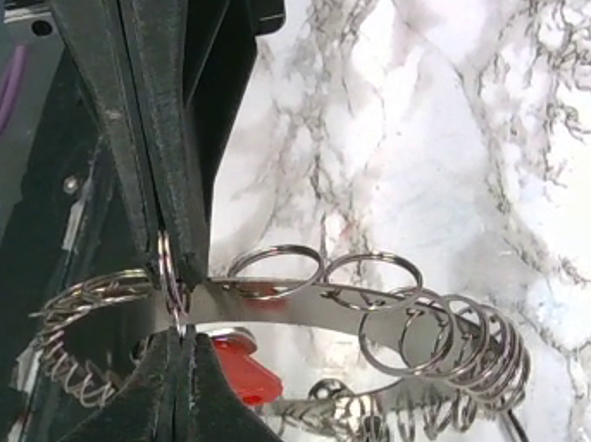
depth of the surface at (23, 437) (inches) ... 15.0
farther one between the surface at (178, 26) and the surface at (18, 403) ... surface at (18, 403)
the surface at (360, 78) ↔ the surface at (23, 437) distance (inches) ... 11.8
